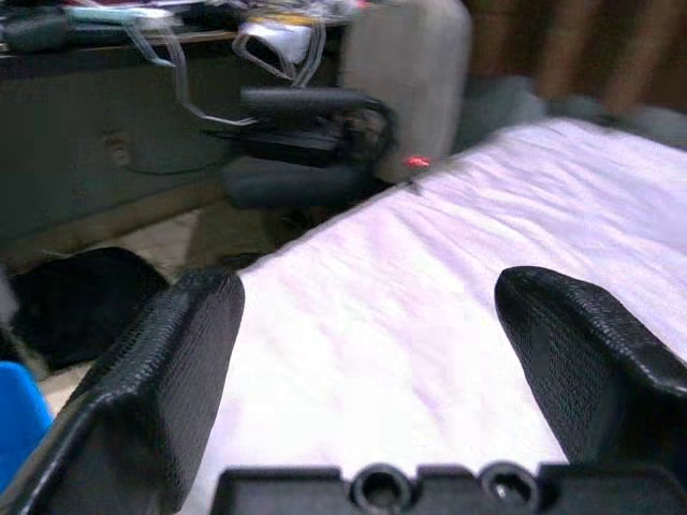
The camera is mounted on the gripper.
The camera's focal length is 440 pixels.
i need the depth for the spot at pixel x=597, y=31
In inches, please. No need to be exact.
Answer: Approx. 33 inches.
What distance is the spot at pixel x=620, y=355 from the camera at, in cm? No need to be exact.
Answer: Approx. 6 centimetres.
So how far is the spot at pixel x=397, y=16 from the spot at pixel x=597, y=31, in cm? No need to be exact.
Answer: Approx. 40 centimetres.
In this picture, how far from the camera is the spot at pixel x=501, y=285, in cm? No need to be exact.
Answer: Approx. 10 centimetres.
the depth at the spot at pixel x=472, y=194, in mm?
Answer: Approx. 674 millimetres.
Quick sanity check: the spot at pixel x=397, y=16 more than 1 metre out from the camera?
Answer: No.
